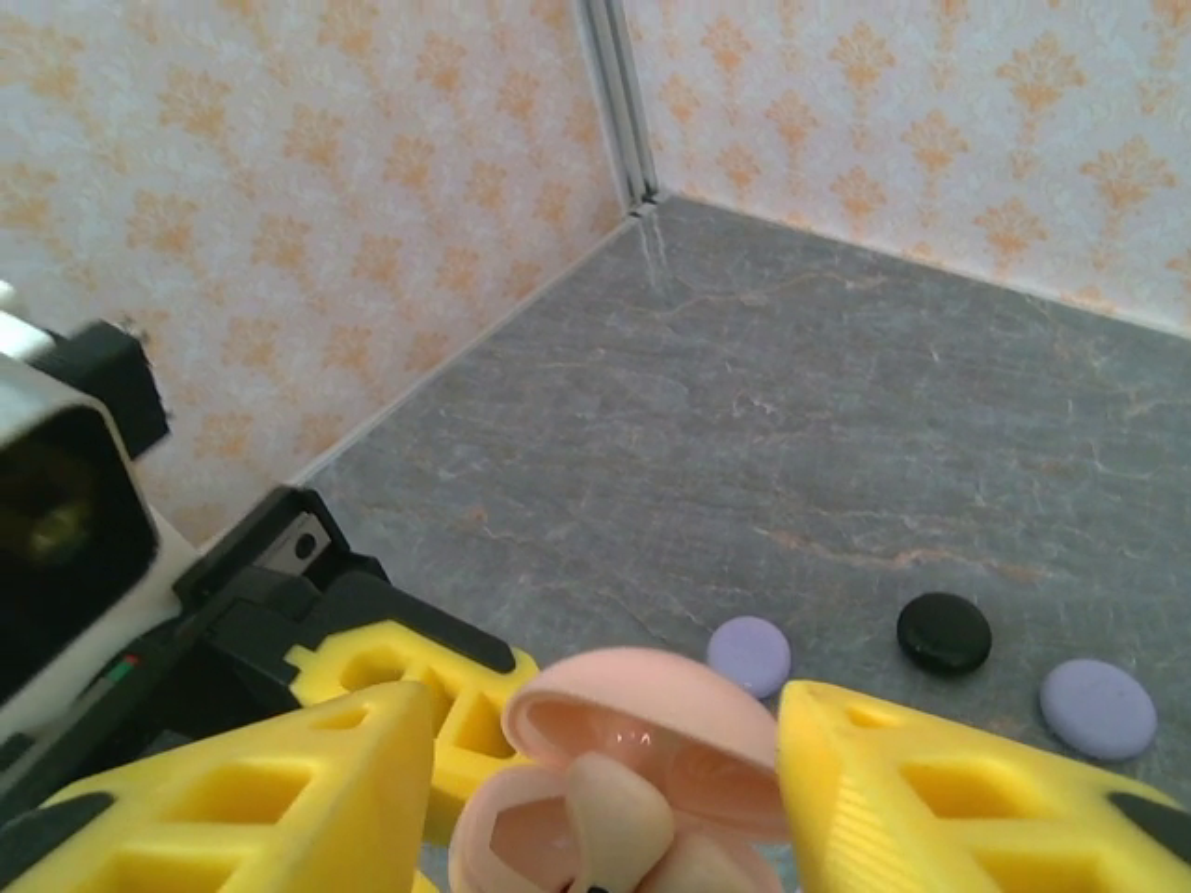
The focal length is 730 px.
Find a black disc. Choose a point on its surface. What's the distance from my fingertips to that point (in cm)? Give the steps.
Where the fingertips would meet: pixel (605, 713), depth ≈ 9.3 cm
Black disc: pixel (944, 633), depth ≈ 40.6 cm
Ahead = object depth − fingertip depth = 40.6 − 9.3 = 31.3 cm
Right of the fingertips ≈ 19.1 cm
Down from the fingertips ≈ 7.3 cm
Distance = √(ahead² + right² + down²) = √(31.3² + 19.1² + 7.3²) = 37.4 cm
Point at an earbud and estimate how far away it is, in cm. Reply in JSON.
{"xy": [615, 819], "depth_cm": 10.0}
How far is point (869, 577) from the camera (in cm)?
46.1
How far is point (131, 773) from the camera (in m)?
0.067
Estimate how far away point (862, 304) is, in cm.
63.5
